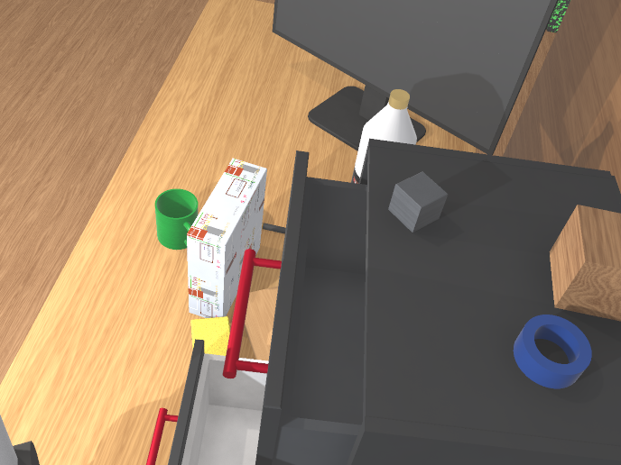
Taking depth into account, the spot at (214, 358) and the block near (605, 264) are 54.8cm apart.
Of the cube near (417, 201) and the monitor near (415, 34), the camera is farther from the monitor.
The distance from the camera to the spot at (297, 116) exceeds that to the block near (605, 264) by 97.7cm.
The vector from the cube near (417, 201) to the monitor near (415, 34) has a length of 79.9cm.
